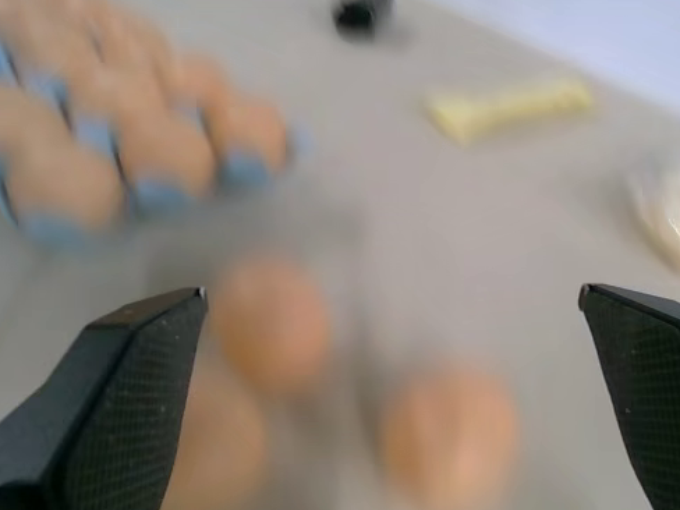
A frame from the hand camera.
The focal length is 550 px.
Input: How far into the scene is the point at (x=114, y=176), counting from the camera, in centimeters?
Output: 22.3 cm
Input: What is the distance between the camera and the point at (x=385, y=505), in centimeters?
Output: 16.6 cm
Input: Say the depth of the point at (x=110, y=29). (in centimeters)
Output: 31.8 cm
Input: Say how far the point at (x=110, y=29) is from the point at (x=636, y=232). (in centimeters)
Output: 33.3 cm
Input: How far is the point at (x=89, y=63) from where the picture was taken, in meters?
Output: 0.290 m
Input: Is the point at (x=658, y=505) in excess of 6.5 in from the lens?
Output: No
